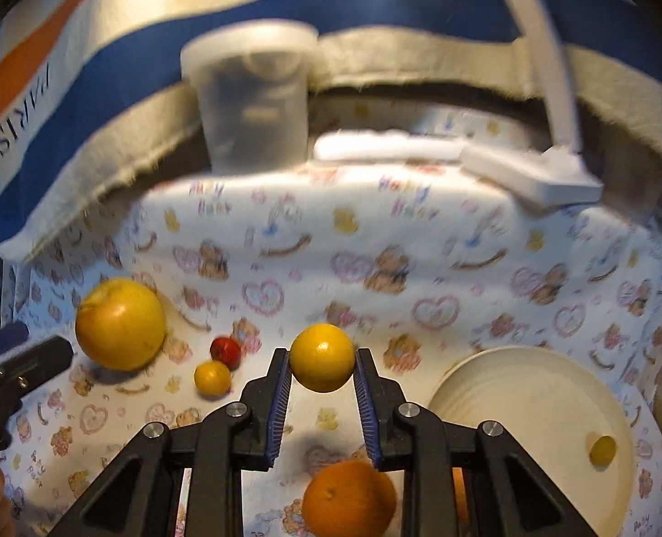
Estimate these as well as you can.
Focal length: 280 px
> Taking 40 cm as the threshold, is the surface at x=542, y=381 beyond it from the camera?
no
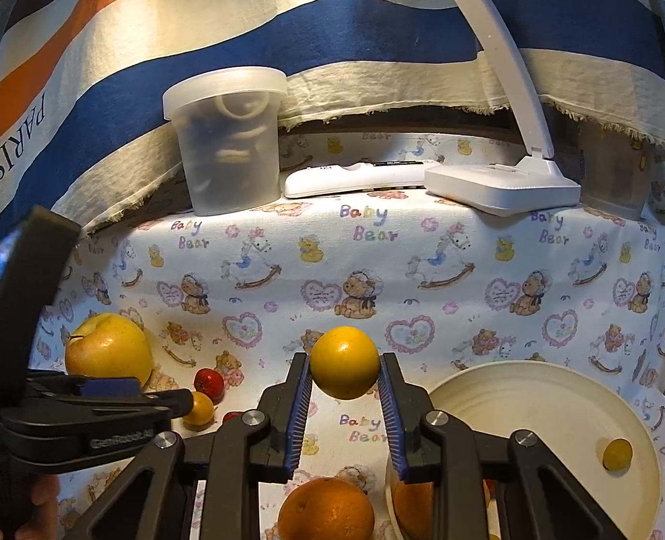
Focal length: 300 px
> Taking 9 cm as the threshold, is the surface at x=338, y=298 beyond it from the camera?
yes
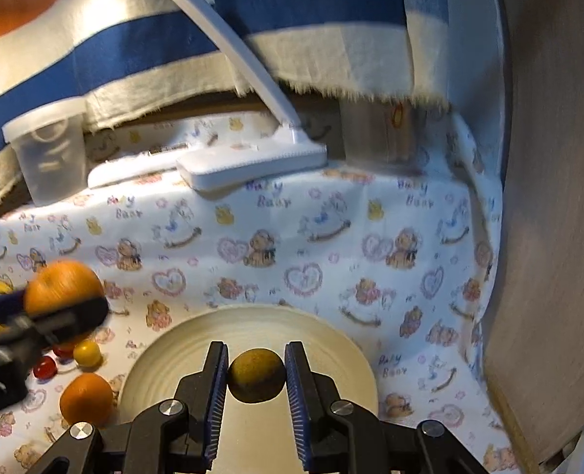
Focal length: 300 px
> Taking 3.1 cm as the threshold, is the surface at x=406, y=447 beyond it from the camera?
yes
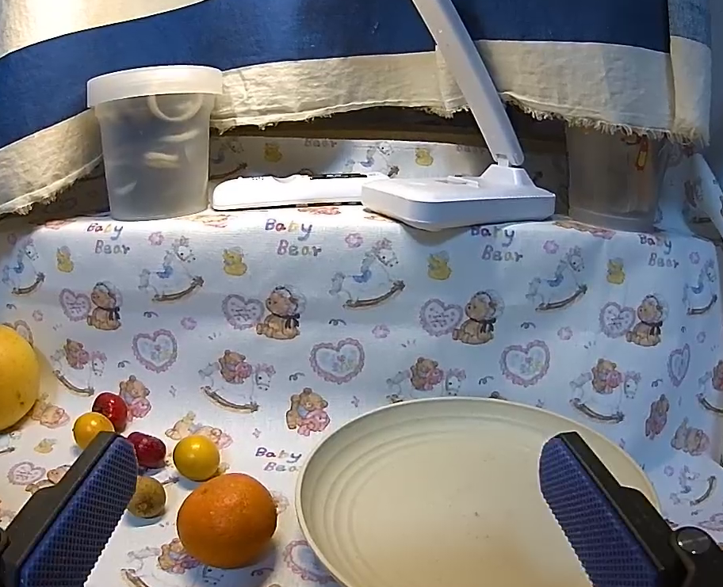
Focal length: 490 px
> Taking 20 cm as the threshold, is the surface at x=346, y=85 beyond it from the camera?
yes
